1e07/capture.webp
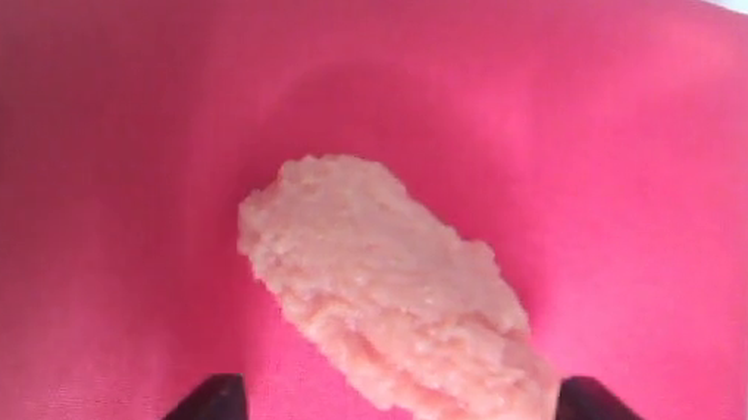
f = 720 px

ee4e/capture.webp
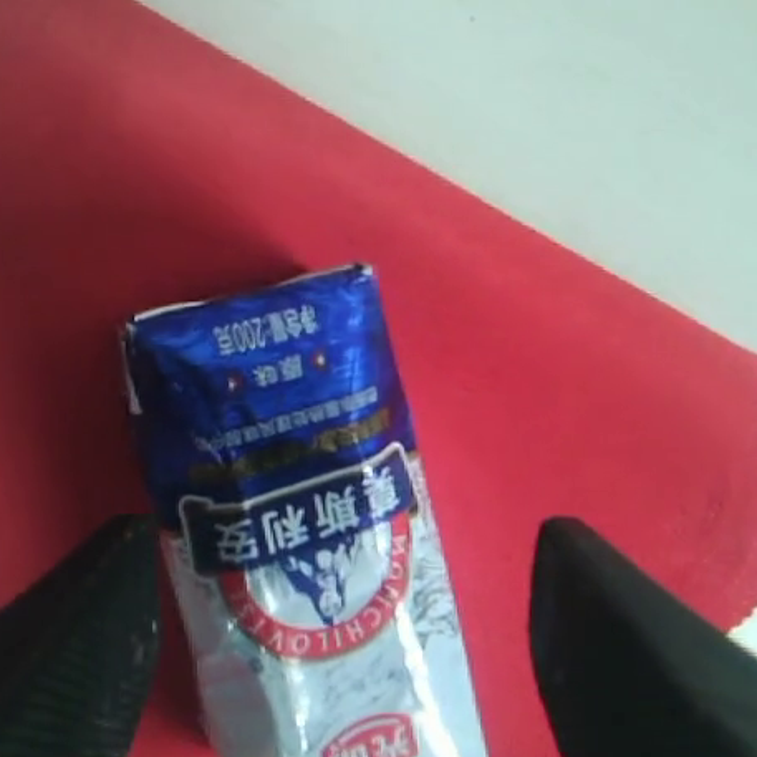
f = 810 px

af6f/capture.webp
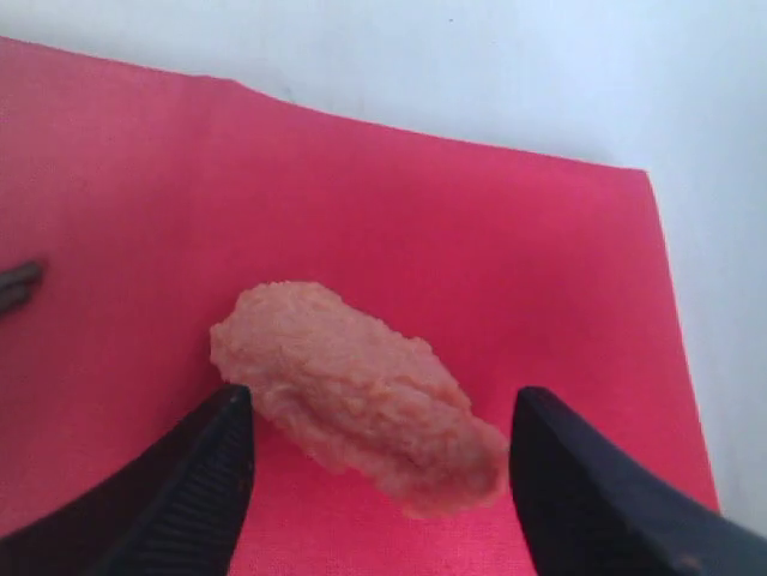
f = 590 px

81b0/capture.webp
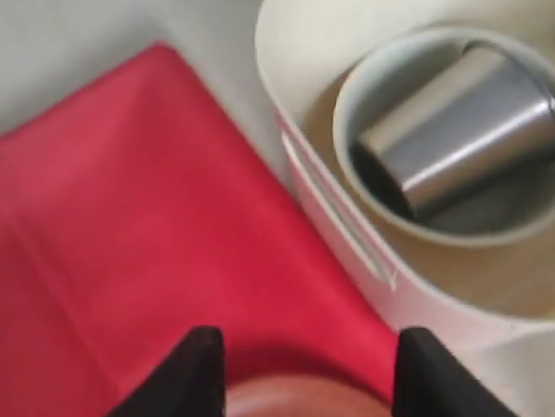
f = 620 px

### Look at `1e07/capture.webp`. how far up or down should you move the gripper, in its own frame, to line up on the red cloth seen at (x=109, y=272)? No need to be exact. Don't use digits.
two centimetres up

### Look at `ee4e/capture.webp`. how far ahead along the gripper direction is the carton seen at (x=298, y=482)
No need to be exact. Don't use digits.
two centimetres

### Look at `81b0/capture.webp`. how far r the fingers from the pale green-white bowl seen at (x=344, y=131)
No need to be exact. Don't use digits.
twenty-one centimetres

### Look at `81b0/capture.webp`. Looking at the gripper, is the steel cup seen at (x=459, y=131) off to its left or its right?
right

